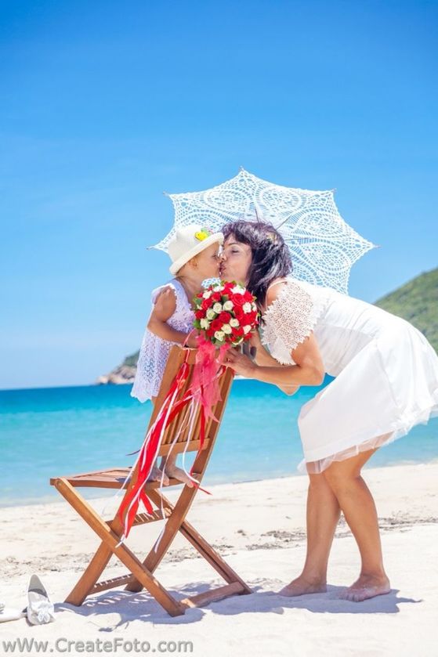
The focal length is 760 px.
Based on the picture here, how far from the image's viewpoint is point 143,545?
599 cm

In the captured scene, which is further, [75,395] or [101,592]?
[75,395]

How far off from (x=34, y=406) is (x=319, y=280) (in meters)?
43.9

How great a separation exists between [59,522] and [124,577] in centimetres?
362

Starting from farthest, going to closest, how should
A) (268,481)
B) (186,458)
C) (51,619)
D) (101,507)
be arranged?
1. (186,458)
2. (268,481)
3. (101,507)
4. (51,619)

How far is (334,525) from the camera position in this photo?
3807 millimetres

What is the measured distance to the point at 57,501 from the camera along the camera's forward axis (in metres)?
9.87

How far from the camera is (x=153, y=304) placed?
4.49 meters

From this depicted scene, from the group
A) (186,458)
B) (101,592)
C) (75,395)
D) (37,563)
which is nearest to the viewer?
(101,592)

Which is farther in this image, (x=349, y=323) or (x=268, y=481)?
(x=268, y=481)

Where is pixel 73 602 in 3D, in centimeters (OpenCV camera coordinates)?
(-71, 134, 370)

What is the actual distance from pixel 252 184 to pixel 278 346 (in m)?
1.38

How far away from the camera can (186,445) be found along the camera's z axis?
3.73 metres

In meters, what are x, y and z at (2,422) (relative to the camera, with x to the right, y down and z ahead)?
(-8.54, 3.71, 29.98)

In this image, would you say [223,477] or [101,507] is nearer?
[101,507]

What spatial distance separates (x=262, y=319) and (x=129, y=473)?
101 centimetres

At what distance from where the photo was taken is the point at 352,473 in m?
3.60

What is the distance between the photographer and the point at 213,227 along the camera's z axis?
14.5ft

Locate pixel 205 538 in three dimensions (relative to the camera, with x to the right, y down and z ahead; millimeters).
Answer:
(-108, 1706, 6168)

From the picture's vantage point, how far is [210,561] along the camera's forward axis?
157 inches

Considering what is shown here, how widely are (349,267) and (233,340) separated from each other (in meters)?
1.26

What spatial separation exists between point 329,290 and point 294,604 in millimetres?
1534

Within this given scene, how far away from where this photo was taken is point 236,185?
4.61 meters
